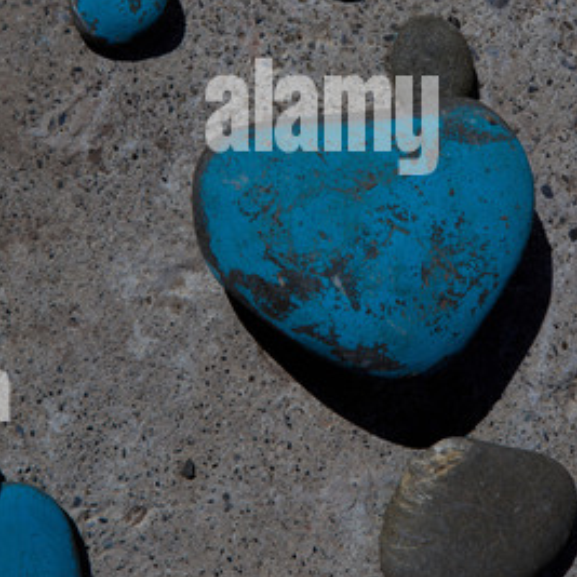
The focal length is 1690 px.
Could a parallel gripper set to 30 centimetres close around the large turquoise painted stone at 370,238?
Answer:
yes
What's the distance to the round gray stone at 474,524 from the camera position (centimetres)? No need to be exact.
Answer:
The camera is 68 centimetres from the round gray stone at 474,524.
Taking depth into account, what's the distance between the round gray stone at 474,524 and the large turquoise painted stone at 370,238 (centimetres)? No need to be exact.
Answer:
Looks like 12 centimetres.
